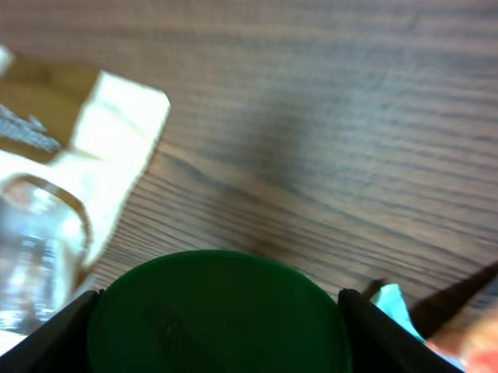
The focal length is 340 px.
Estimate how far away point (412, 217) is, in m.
0.185
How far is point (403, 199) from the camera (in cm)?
18.5
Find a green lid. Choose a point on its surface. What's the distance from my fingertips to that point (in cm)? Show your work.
Where the fingertips would meet: pixel (223, 308), depth: about 9.5 cm
Green lid: pixel (212, 310), depth: about 7.9 cm
Forward = object depth - fingertip depth = 7.9 - 9.5 = -1.6 cm
Right of the fingertips: about -0.3 cm
Down from the fingertips: about -0.5 cm
Total distance = sqrt(forward^2 + right^2 + down^2) = sqrt((-1.6)^2 + (-0.3)^2 + (-0.5)^2) = 1.7 cm
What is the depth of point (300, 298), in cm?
8.2
